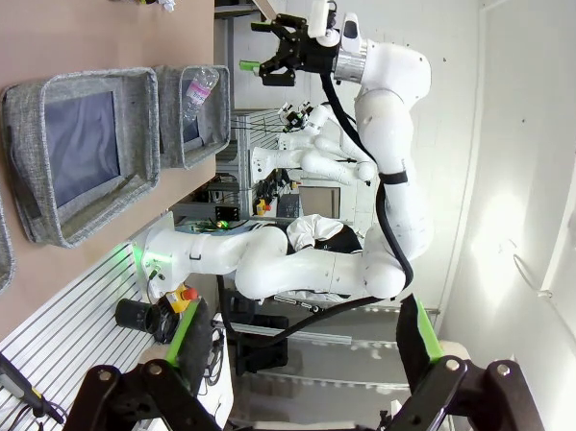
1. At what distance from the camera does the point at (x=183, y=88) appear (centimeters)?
69.5 cm
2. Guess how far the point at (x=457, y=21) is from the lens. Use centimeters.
269.1 cm
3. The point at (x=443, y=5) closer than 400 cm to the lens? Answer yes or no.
yes
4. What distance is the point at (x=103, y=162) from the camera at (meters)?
0.545 m
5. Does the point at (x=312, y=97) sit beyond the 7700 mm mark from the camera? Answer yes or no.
no
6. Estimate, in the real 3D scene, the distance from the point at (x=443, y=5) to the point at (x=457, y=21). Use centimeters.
20.2 cm
